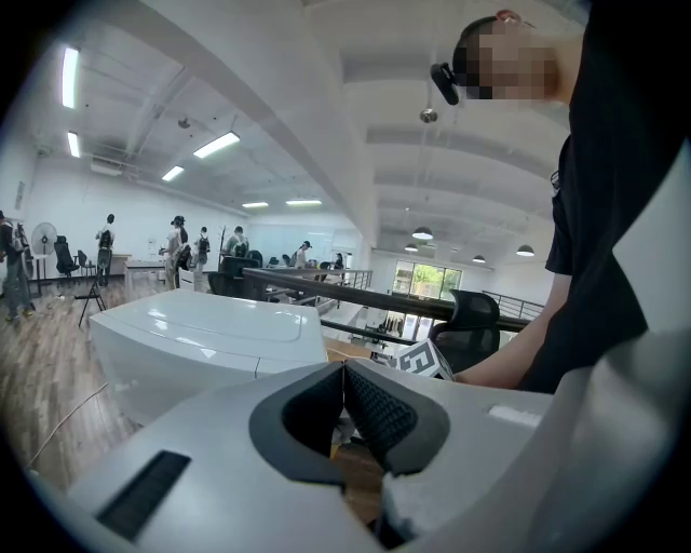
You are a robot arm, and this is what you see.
how far away is the point at x=352, y=204 from the point at x=412, y=207
[feet]
=> 9.1
how far away is the point at x=215, y=346 from the point at x=421, y=160
[feet]
=> 14.0
how far away is the point at x=258, y=335 from the point at x=428, y=307
[feet]
=> 2.5
distance from camera to the point at x=412, y=207, in feet?
=> 15.1
which is deeper the point at x=258, y=335 or the point at x=382, y=232
=> point at x=382, y=232
Find the depth of the point at x=352, y=204. [feet]
=> 9.3
How far does the point at x=421, y=160 lie from the point of view of this shot, in feet?
=> 9.6
